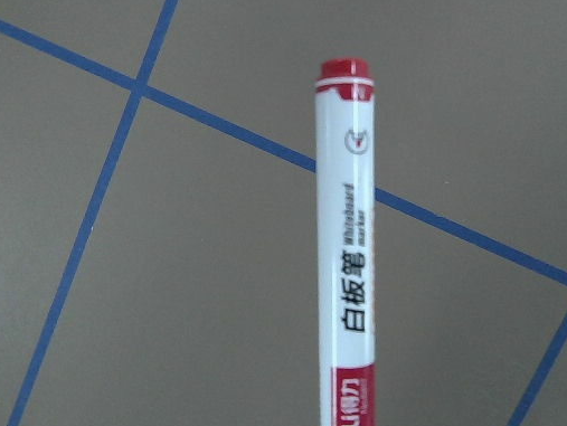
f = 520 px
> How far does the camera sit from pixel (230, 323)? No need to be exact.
Around 46 cm.
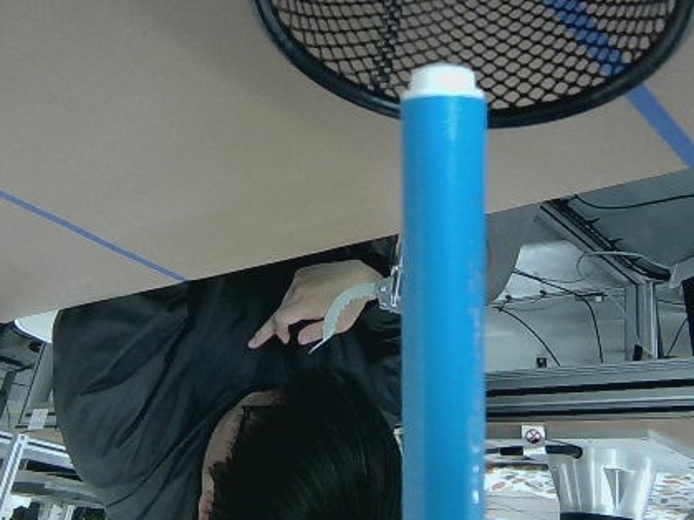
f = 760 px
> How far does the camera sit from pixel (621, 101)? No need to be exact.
Around 33 cm.
